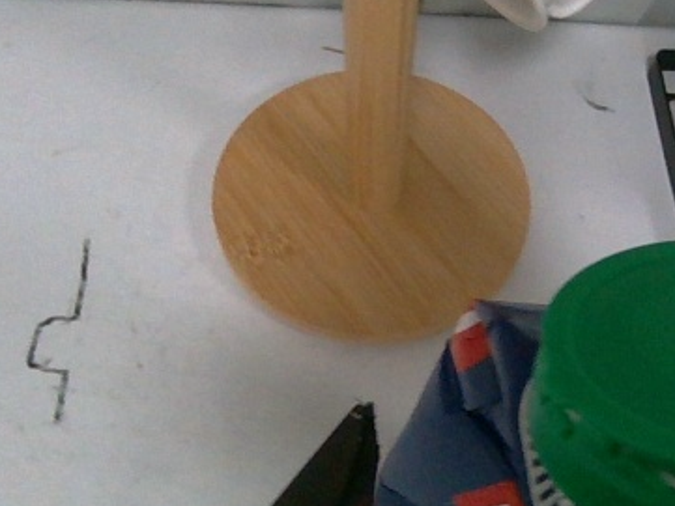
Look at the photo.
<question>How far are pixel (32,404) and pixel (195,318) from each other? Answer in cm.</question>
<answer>Around 6.2 cm.</answer>
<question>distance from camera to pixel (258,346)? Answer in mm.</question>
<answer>The camera is 284 mm from pixel (258,346).</answer>
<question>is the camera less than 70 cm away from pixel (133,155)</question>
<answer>yes</answer>
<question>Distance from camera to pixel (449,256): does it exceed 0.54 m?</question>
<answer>no</answer>
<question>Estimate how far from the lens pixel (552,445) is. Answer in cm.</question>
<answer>Its depth is about 5.9 cm.</answer>
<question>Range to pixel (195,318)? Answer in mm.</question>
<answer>I'd say 291 mm.</answer>
